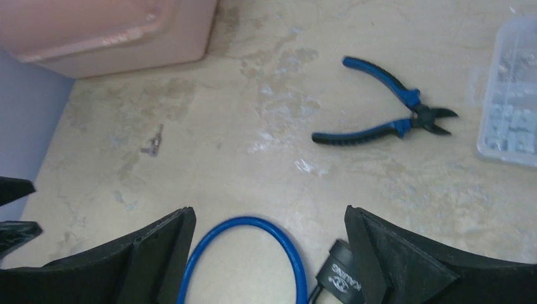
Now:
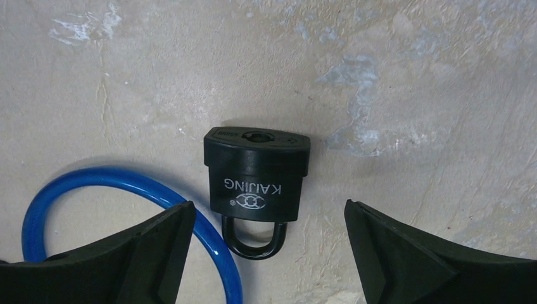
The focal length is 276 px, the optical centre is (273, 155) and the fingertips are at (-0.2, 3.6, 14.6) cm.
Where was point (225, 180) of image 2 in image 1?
[333, 265]
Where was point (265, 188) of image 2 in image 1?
[351, 281]
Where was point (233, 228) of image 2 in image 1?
[319, 294]
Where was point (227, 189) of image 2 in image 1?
[332, 270]
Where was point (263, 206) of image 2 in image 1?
[345, 291]
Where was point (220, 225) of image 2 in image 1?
[313, 287]
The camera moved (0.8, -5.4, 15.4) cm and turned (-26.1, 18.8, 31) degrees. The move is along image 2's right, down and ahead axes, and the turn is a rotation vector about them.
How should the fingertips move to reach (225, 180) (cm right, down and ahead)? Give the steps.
In image 1: (333, 265)
Lens distortion: small
With the camera's turn undone = (333, 265) rotated by (26.1, -18.8, -31) degrees = (255, 118)
Parallax in y = 118 - 180 = -62 px
Pixels from centre = 118 - 155 = -37 px
Depth = (focal length * move down - pixels from centre * move ahead) / parallax = (276 * (-5.4) - (-37) * 15.4) / (-62) = (-1490.4 - (-569.8)) / (-62) = -920.6 / (-62) = 14.8 cm
Right of the camera = (x - centre x) * depth / focal length = (225 - 273) * 14.8 / 276 = -2.6 cm
Down from the camera = (y - centre y) * depth / focal length = (180 - 155) * 14.8 / 276 = 1.3 cm
Offset = (right, down, depth) - fingertips = (-2.6, 1.3, 14.8) - (-0.2, 3.6, 14.6) = (-2.4, -2.3, 0.2) cm
Would the fingertips close on that exact spot? no
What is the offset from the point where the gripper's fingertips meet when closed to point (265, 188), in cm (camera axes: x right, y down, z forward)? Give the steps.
In image 1: (351, 281)
Lens distortion: small
With the camera's turn undone = (351, 281) rotated by (26.1, -18.8, -31) degrees = (275, 122)
Parallax in y = 122 - 188 = -66 px
Pixels from centre = 122 - 155 = -33 px
Depth = (focal length * move down - pixels from centre * move ahead) / parallax = (276 * (-5.4) - (-33) * 15.4) / (-66) = (-1490.4 - (-508.2)) / (-66) = -982.2 / (-66) = 14.9 cm
Right of the camera = (x - centre x) * depth / focal length = (265 - 273) * 14.9 / 276 = -0.4 cm
Down from the camera = (y - centre y) * depth / focal length = (188 - 155) * 14.9 / 276 = 1.8 cm
Offset = (right, down, depth) - fingertips = (-0.4, 1.8, 14.9) - (-0.2, 3.6, 14.6) = (-0.2, -1.8, 0.3) cm
Would the fingertips close on that exact spot? maybe
